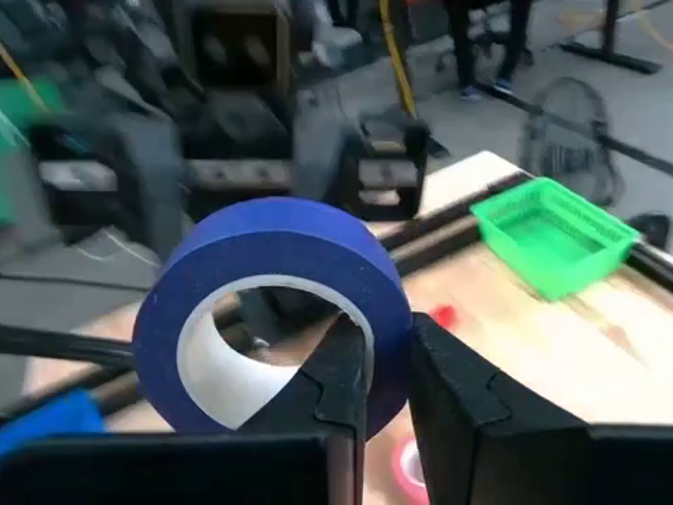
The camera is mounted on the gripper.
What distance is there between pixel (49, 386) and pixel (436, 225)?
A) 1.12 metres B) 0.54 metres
B
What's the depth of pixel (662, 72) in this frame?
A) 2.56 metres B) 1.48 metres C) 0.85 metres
A
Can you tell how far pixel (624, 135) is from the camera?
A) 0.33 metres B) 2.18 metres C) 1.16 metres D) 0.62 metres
B
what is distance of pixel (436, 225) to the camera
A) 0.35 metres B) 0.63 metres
B
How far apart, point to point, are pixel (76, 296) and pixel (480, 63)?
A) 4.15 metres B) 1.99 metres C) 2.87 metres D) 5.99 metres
C
